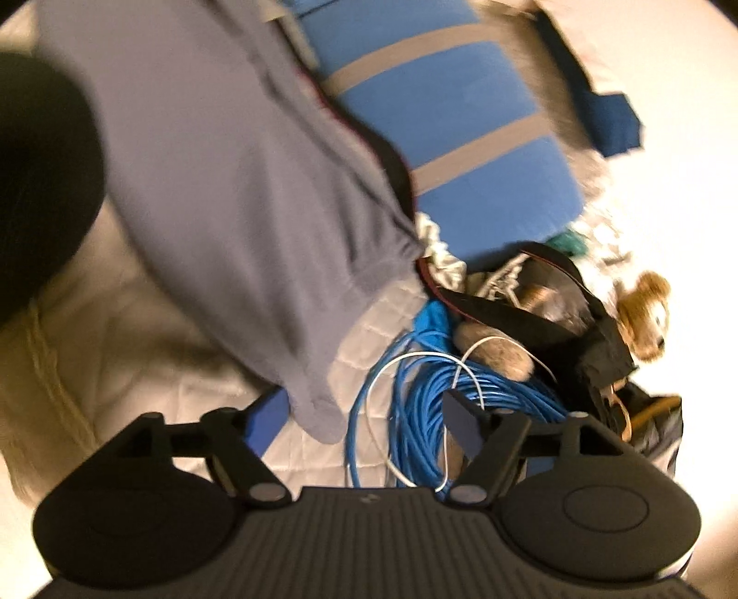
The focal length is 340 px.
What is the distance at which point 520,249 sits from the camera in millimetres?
542

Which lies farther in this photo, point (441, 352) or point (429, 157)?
point (429, 157)

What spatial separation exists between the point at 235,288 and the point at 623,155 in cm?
83.7

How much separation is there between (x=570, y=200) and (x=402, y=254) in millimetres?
386

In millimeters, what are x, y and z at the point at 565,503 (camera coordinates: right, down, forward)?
(36, 35, 48)

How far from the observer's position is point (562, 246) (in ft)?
1.881

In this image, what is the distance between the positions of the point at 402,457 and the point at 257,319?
195 millimetres

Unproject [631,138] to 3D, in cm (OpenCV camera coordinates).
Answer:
(58.4, -38.6, 51.8)

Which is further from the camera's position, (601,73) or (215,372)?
(601,73)

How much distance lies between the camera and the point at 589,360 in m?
0.444

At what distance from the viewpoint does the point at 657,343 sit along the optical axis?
2.129ft

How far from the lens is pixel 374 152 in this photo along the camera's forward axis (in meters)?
0.478

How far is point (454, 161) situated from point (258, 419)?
532 mm

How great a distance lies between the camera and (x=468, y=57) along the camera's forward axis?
45.9 cm

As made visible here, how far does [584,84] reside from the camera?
465mm

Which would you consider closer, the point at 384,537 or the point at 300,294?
the point at 384,537

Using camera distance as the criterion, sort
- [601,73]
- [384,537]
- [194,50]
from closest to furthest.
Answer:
[384,537]
[194,50]
[601,73]

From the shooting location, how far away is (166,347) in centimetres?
15.8

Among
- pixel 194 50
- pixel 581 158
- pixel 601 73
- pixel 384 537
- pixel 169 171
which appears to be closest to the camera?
pixel 384 537

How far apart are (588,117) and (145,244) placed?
75.1 centimetres

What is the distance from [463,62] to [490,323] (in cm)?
45.0

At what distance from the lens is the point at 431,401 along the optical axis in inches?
14.99

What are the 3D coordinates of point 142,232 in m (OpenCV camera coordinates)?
(-0.121, -0.043, 0.152)
